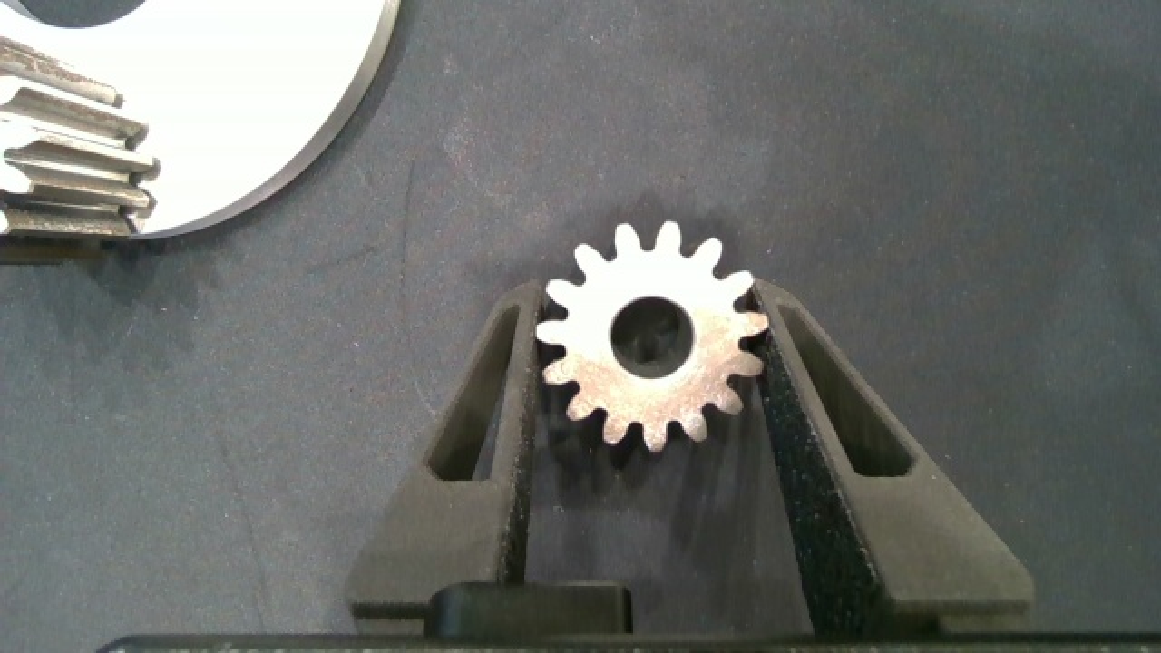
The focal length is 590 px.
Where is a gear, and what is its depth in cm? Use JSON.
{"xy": [650, 332], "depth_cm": 12.9}
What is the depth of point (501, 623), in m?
0.058
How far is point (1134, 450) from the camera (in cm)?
12.8
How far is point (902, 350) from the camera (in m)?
0.129
